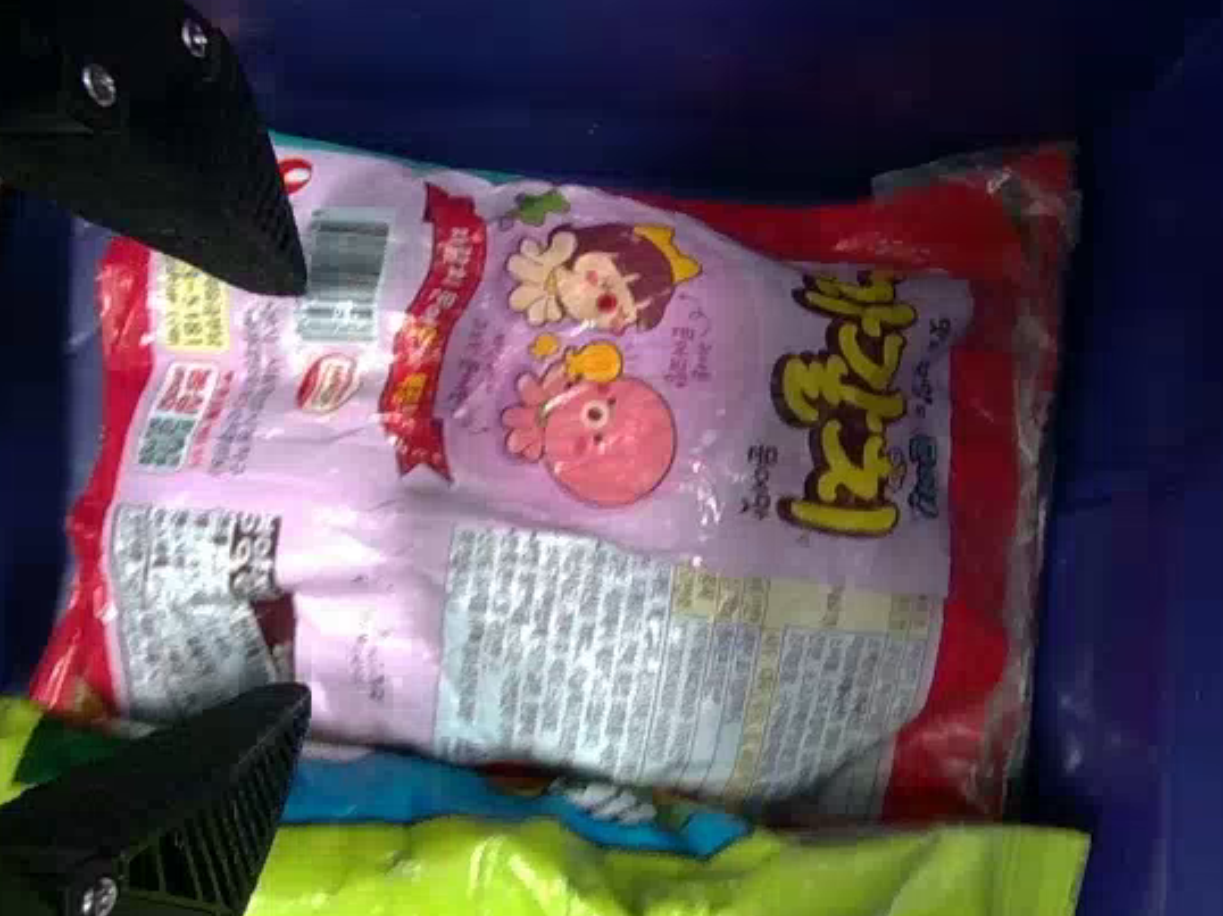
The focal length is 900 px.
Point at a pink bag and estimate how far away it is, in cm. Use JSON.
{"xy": [687, 517], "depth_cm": 18.0}
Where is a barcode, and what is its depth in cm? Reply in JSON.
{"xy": [351, 278], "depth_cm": 18.7}
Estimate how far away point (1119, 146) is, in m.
0.20
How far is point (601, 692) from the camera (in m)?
0.18
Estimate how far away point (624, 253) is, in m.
0.19
